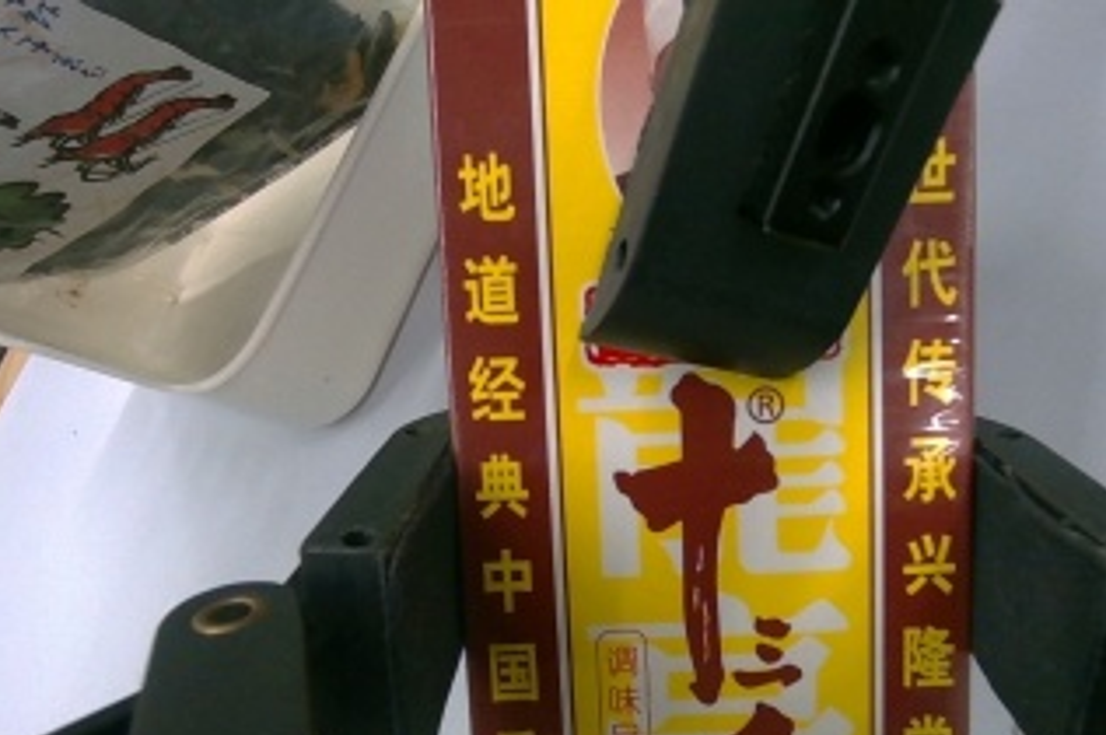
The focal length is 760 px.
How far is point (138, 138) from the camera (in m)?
0.179
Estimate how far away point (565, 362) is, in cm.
7.6
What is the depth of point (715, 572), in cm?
7.8
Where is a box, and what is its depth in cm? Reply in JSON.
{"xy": [719, 568], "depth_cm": 7.8}
